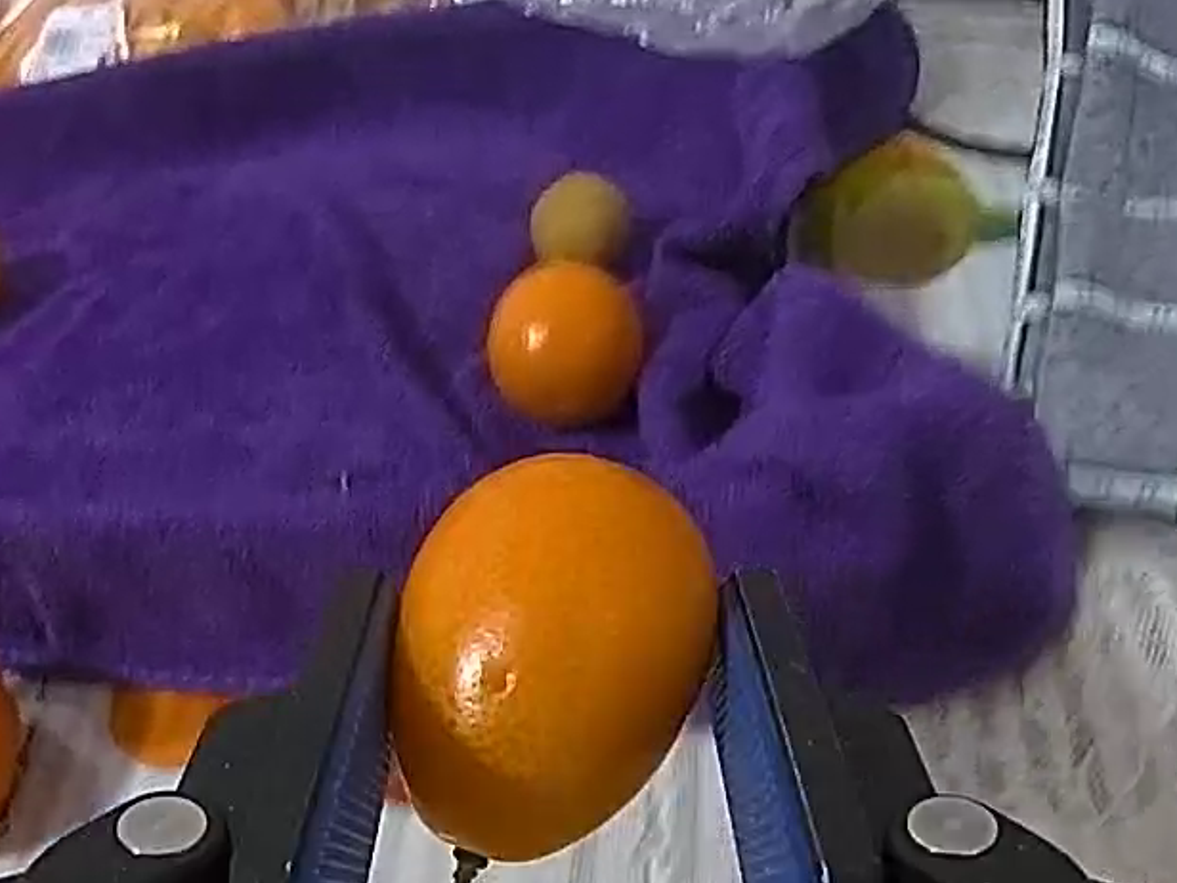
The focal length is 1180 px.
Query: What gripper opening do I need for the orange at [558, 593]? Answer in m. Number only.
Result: 0.030
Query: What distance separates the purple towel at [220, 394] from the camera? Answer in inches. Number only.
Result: 10.7
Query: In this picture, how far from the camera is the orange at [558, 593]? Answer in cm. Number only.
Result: 10.6
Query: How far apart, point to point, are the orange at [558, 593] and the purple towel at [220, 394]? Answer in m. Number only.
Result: 0.184
